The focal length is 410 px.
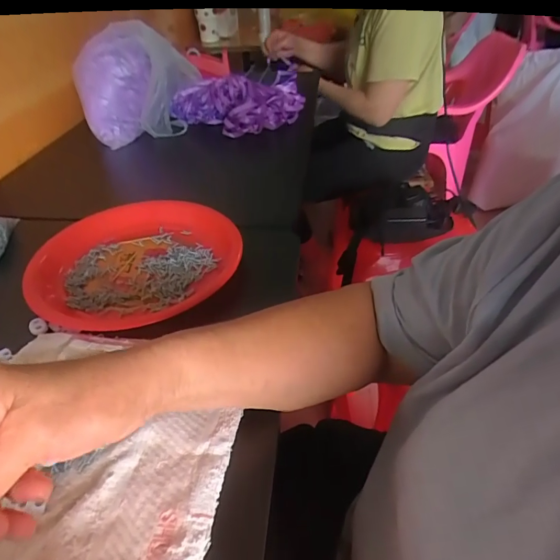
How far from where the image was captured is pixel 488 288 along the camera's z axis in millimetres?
243

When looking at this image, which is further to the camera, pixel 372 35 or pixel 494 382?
pixel 372 35

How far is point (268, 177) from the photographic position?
3.432ft

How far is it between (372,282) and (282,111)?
0.555 metres

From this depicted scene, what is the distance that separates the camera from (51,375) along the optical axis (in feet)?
0.684

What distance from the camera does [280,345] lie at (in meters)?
0.300

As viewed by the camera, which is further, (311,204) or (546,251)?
(311,204)

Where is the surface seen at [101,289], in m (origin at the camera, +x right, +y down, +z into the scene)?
(-0.194, 0.011, 0.445)

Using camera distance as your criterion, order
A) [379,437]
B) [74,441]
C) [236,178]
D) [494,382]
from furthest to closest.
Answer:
1. [236,178]
2. [379,437]
3. [494,382]
4. [74,441]

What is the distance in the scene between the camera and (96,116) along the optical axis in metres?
0.738

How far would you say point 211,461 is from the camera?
286 millimetres

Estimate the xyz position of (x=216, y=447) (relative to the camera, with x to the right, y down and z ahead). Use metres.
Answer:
(-0.045, 0.121, 0.294)

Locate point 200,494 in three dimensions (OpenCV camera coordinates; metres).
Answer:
(-0.052, 0.141, 0.268)

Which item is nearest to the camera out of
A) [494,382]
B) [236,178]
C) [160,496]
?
[494,382]

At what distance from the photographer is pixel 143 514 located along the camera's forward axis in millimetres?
266

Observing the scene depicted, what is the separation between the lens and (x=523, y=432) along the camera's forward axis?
0.677ft

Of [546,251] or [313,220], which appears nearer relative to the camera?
[546,251]

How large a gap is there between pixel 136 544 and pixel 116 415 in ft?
0.317

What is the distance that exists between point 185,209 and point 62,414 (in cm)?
36.9

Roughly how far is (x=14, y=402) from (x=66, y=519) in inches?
4.52

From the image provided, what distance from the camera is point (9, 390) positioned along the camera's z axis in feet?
0.637

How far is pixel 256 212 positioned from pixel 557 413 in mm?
1044

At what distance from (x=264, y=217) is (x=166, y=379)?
3.349 feet
